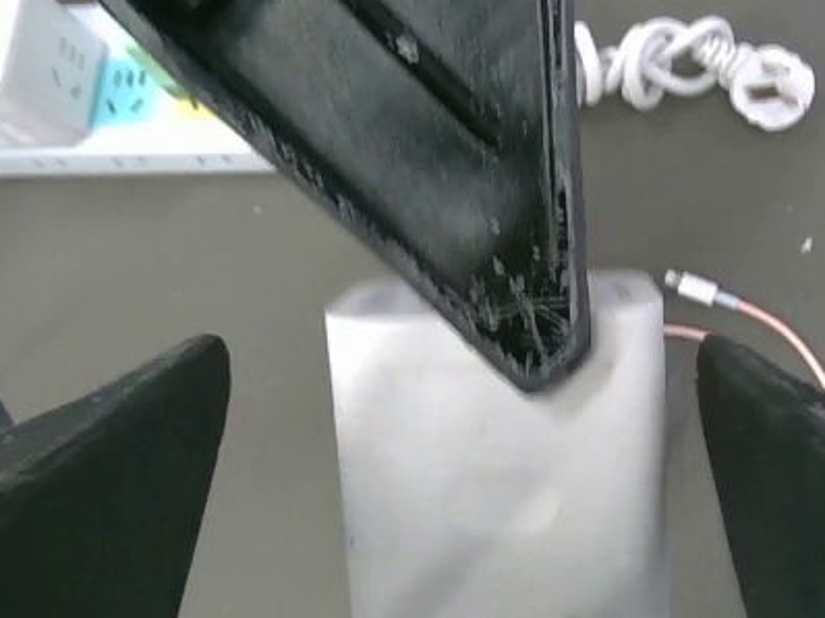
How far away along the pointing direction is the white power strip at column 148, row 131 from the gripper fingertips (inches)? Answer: 7.5 in
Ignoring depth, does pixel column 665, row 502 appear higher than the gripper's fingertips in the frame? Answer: no
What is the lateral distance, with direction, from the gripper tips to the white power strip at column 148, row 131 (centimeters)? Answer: 14.5 cm left
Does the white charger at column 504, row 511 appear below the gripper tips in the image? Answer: yes
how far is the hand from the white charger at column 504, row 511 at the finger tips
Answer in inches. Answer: 1.3 in
